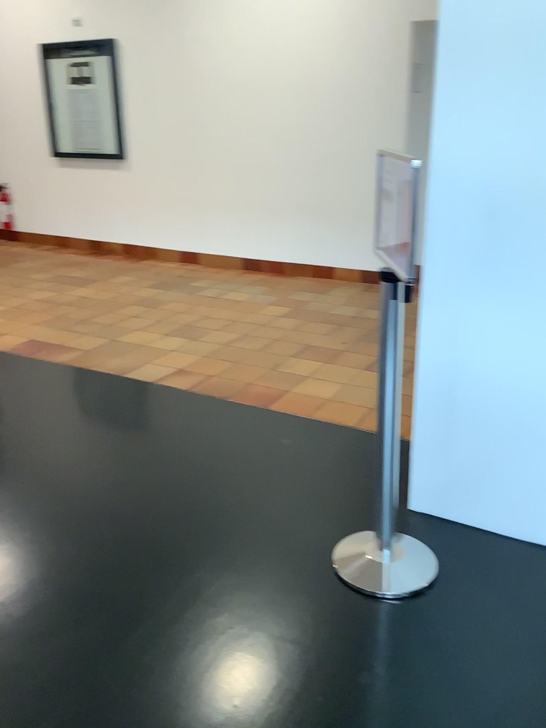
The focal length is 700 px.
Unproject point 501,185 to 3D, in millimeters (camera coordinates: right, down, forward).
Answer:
(726, -567, 2215)

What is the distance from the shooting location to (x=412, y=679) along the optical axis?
77.4 inches

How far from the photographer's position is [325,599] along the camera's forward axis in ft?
7.51

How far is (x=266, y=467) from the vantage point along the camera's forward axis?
3.11 metres

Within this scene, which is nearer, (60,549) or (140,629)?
(140,629)

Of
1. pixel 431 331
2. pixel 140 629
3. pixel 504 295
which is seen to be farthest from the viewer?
pixel 431 331

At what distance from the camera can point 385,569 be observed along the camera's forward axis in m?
2.33

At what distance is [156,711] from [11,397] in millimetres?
2376

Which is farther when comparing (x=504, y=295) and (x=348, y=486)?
(x=348, y=486)

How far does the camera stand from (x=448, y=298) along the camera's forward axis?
95.4 inches

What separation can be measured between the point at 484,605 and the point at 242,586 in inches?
30.4

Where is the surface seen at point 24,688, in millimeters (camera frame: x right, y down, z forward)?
(-676, 883, 1952)

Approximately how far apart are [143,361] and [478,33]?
284 centimetres

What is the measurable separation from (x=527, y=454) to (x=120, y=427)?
194cm

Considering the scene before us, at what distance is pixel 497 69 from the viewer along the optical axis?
211 cm

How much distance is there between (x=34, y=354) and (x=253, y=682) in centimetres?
303

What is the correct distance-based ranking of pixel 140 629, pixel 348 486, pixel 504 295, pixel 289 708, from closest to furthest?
1. pixel 289 708
2. pixel 140 629
3. pixel 504 295
4. pixel 348 486

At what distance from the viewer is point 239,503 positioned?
111 inches

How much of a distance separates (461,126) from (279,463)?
1.61m

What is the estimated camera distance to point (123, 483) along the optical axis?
2986 millimetres

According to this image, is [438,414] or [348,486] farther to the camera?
[348,486]

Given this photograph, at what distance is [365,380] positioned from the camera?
4022mm

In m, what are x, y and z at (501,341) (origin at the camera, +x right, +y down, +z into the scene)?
(0.77, -0.08, 2.38)
